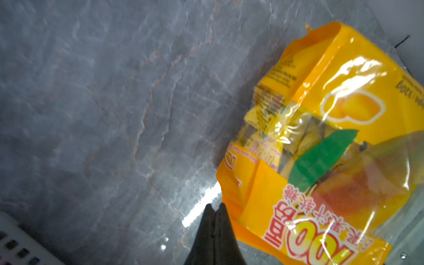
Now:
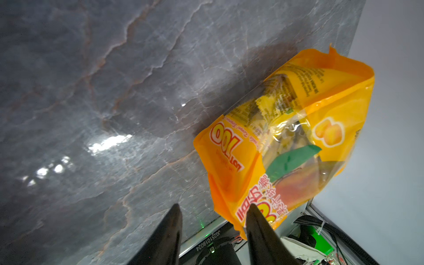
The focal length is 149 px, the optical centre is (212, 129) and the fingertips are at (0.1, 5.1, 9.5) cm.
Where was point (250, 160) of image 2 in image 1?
[249, 173]
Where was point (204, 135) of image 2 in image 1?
[223, 166]
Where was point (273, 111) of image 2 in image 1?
[264, 119]
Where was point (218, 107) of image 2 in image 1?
[224, 138]
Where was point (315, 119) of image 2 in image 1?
[312, 103]
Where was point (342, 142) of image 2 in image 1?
[385, 108]
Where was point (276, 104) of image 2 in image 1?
[263, 111]
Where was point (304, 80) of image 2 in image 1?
[277, 77]
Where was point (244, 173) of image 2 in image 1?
[244, 188]
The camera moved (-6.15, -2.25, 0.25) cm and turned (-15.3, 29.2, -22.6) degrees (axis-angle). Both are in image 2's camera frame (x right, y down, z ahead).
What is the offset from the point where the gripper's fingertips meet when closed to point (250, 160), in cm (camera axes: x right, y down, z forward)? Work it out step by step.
Match in image 1: (249, 173)
Lens distortion: small
Corrected for the turn = (249, 173) rotated by (15.3, -29.2, 22.6) degrees = (161, 128)
Parallax in x = 161 - 250 = -89 px
Pixels from centre = 161 - 212 = -51 px
Depth = (focal length * move right - pixels from centre * move ahead) / parallax = (149 * (-6.15) - (-51) * 0.25) / (-89) = (-916.35 - (-12.75)) / (-89) = -903.6 / (-89) = 10.2 cm
Right of the camera ~ 2.6 cm
Down from the camera ~ 1.9 cm
Offset = (right, down, depth) - fingertips = (2.6, 1.9, 10.2) - (0.1, 5.1, 9.5) = (2.5, -3.2, 0.7) cm
Between the fingers? no
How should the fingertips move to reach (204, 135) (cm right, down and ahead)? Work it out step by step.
Match in image 1: (223, 166)
Lens distortion: small
Corrected for the turn = (223, 166) rotated by (15.3, -29.2, 22.6) degrees = (136, 113)
Parallax in x = 136 - 204 = -68 px
Pixels from centre = 136 - 212 = -76 px
Depth = (focal length * move right - pixels from centre * move ahead) / parallax = (149 * (-6.15) - (-76) * 0.25) / (-68) = (-916.35 - (-19)) / (-68) = -897.35 / (-68) = 13.2 cm
Right of the camera = (x - centre x) * depth / focal length = (204 - 212) * 13.2 / 149 = -0.7 cm
Down from the camera = (y - centre y) * depth / focal length = (135 - 129) * 13.2 / 149 = 0.5 cm
Offset = (right, down, depth) - fingertips = (-0.7, 0.5, 13.2) - (0.1, 5.1, 9.5) = (-0.8, -4.6, 3.7) cm
Between the fingers? no
